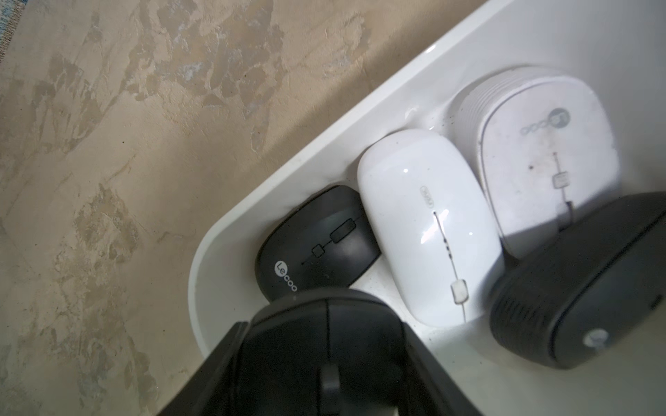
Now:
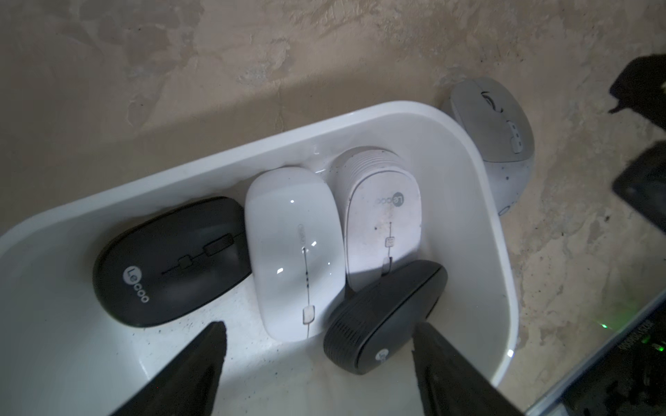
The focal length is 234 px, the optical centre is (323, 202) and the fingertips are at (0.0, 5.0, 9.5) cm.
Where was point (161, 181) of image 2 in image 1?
[279, 178]
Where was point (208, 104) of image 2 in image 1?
[304, 110]
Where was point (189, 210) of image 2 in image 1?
[311, 204]
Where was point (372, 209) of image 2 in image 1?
[517, 144]
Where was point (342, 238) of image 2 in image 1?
[481, 193]
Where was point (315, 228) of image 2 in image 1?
[442, 187]
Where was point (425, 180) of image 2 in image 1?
[606, 75]
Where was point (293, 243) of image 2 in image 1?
[419, 209]
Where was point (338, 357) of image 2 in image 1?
[519, 346]
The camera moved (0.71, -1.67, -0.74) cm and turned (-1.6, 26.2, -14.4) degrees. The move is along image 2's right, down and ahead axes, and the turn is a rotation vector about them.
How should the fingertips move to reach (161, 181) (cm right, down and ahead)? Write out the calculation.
In image 1: (279, 178)
Lens distortion: small
Corrected for the turn = (279, 178) rotated by (1.6, -26.2, 14.4) degrees = (160, 137)
Disparity in y = 137 - 181 = -44 px
Pixels from centre = 137 - 202 = -65 px
Depth = (focal length * move down - pixels from centre * move ahead) / disparity = (234 * (-1.67) - (-65) * (-0.74)) / (-44) = (-390.78 - 48.1) / (-44) = -438.88 / (-44) = 10.0 cm
Right of the camera = (x - centre x) * depth / focal length = (161 - 323) * 10.0 / 234 = -6.9 cm
Down from the camera = (y - centre y) * depth / focal length = (181 - 202) * 10.0 / 234 = -0.9 cm
Offset = (right, down, depth) - fingertips = (-6.9, -0.9, 10.0) - (0.0, 5.0, 9.5) = (-6.9, -5.9, 0.5) cm
Between the fingers? no
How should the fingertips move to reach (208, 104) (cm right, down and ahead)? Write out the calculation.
In image 1: (304, 110)
Lens distortion: small
Corrected for the turn = (304, 110) rotated by (1.6, -26.2, 14.4) degrees = (214, 73)
Disparity in y = 73 - 104 = -31 px
Pixels from centre = 73 - 202 = -129 px
Depth = (focal length * move down - pixels from centre * move ahead) / disparity = (234 * (-1.67) - (-129) * (-0.74)) / (-31) = (-390.78 - 95.46) / (-31) = -486.24 / (-31) = 15.7 cm
Right of the camera: about -7.8 cm
Down from the camera: about -6.1 cm
Offset = (right, down, depth) - fingertips = (-7.8, -6.1, 15.7) - (0.0, 5.0, 9.5) = (-7.8, -11.1, 6.2) cm
Between the fingers? no
